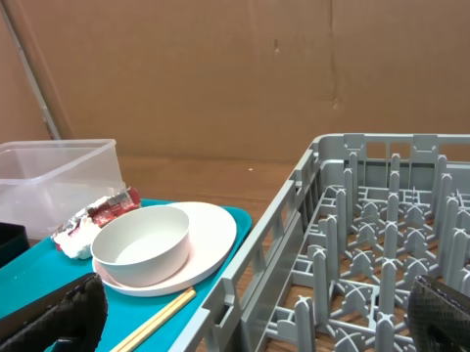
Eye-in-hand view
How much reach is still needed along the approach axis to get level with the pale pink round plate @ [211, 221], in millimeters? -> About 315 millimeters.
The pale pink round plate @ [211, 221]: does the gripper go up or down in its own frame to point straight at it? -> Down.
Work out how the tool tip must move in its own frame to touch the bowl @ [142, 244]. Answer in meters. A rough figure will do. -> Left 0.16 meters, down 0.20 meters, forward 0.28 meters.
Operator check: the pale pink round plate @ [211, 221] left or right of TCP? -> Left.
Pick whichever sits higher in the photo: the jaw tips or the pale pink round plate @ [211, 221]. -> The pale pink round plate @ [211, 221].
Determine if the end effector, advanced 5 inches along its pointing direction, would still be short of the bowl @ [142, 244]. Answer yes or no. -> Yes.
